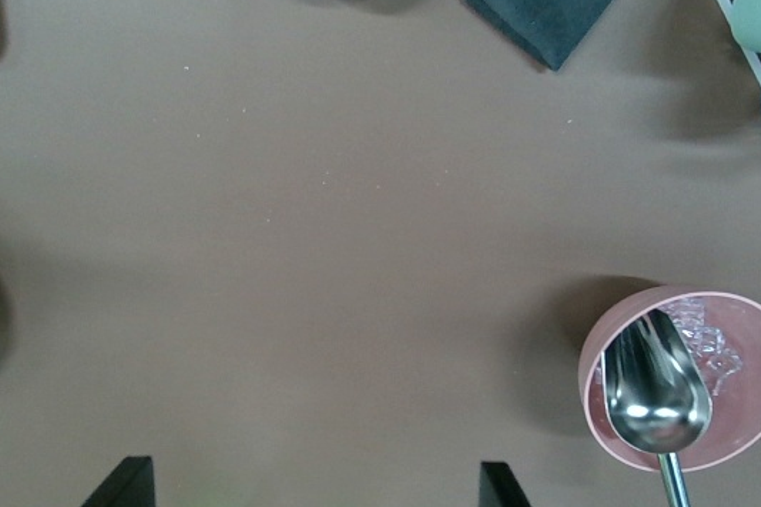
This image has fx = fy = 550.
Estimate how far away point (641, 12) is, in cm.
50.1
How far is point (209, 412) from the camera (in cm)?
65.0
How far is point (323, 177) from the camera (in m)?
0.557
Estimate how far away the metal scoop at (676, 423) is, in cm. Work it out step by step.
True size ≈ 8.2 cm
Endpoints: (636, 447), (712, 404)
Apparent size = √((712 − 636)² + (447 − 404)²) = 87 px
Distance from the camera = focal length × true size ÷ apparent size = 550 × 8.2 ÷ 87 = 51.8 cm
